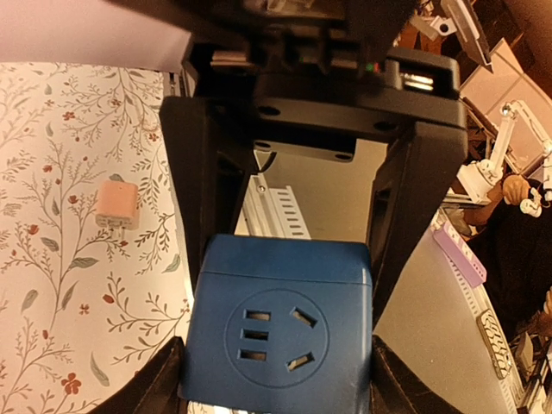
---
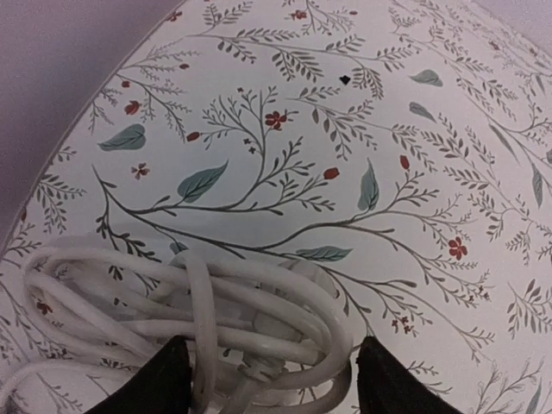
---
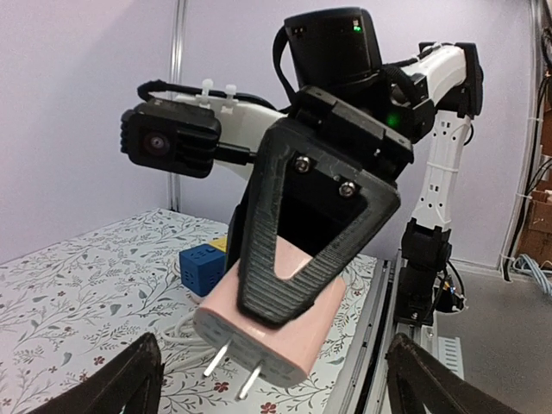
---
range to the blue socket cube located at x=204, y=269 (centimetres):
43.0
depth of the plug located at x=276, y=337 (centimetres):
8.1
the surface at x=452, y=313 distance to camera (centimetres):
43.9
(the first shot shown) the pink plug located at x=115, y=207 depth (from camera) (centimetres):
26.2
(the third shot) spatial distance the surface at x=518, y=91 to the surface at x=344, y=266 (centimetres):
72.4
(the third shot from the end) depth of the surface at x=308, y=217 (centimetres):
41.1
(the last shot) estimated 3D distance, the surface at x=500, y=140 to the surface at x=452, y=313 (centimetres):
41.2
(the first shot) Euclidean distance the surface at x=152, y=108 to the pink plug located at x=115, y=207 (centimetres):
20.6
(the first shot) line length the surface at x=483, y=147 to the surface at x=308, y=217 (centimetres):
313.1
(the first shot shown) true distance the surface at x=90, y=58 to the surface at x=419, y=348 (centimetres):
75.5
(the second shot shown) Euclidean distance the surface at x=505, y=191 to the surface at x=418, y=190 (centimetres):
8.1
